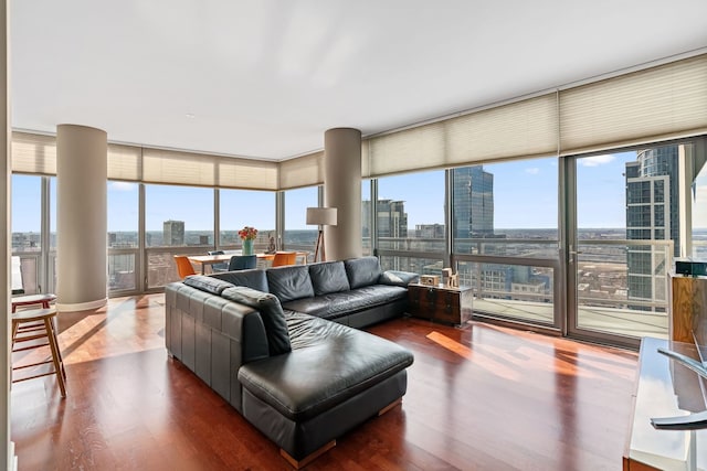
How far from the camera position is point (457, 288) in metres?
4.22

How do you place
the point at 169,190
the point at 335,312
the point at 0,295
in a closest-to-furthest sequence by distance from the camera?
1. the point at 0,295
2. the point at 335,312
3. the point at 169,190

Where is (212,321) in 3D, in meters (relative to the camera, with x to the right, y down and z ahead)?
(-0.99, 0.61, 2.40)

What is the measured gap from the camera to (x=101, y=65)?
319 centimetres

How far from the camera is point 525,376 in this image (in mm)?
2807

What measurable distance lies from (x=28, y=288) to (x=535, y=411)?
23.2ft

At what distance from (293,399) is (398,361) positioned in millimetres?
802

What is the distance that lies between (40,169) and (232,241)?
3.21 m

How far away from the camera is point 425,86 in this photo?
12.3 ft

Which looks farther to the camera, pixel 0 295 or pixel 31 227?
pixel 31 227

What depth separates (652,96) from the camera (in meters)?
3.20

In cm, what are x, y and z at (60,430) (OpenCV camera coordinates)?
(-179, 119, 208)

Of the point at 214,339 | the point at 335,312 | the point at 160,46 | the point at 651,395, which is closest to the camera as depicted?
the point at 651,395

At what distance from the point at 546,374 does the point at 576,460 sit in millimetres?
1125

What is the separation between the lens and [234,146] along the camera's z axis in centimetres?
633

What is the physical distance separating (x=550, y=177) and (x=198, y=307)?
3967mm

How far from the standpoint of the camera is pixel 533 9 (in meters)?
2.41

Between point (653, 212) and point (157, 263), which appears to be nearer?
point (653, 212)

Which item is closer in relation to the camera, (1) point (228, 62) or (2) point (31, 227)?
(1) point (228, 62)

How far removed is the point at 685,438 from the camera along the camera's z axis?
1.23 metres

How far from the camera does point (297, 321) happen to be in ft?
9.77

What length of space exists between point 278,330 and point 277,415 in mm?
534

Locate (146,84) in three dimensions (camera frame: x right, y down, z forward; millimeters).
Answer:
(-2186, -1597, 3600)
